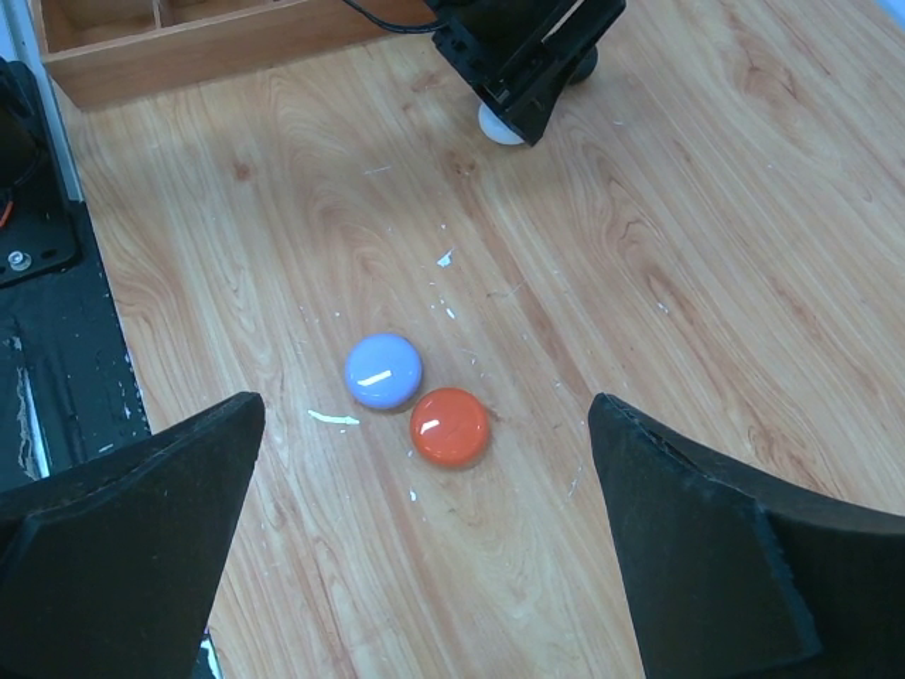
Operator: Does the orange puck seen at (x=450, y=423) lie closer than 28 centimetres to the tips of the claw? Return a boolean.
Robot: true
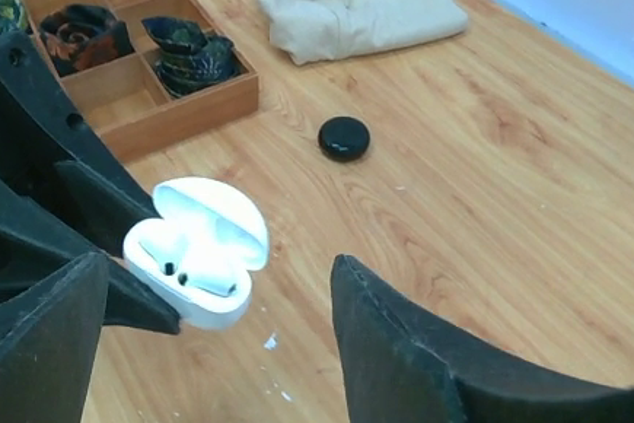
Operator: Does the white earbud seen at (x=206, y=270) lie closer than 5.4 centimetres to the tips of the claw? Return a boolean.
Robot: true
